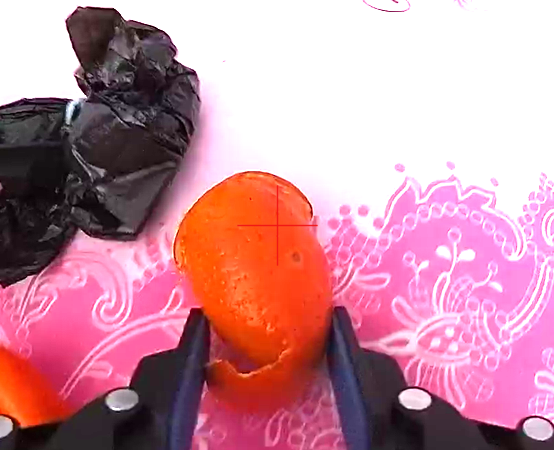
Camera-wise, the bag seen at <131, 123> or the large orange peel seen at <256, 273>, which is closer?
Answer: the large orange peel
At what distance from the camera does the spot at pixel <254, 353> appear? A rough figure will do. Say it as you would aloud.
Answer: ten centimetres
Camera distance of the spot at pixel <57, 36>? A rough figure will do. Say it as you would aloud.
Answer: twenty-one centimetres
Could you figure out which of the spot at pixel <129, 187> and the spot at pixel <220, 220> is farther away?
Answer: the spot at pixel <129, 187>
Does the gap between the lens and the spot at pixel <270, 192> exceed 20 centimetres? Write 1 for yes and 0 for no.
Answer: 0
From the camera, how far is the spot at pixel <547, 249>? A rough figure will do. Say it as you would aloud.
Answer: thirteen centimetres
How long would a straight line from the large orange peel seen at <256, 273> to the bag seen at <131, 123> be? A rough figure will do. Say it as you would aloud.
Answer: seven centimetres
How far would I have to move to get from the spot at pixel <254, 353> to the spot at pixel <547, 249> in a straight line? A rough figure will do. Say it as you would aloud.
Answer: eleven centimetres
